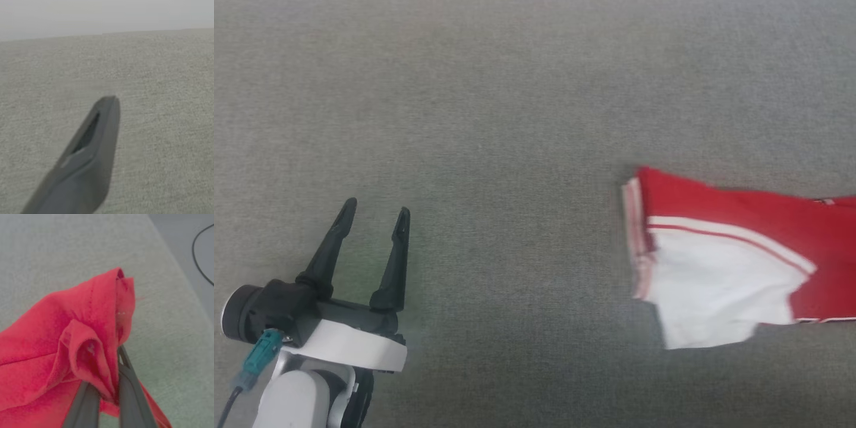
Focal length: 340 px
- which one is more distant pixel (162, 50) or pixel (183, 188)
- My answer is pixel (162, 50).
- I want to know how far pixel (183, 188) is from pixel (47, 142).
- About 4.1 inches.
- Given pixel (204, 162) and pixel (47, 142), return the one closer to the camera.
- Pixel (204, 162) is in front.
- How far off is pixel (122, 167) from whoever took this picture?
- I'd estimate 9.1 inches.
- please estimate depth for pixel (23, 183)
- I'd say 9.3 inches.
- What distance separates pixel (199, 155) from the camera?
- Estimated at 8.9 inches.
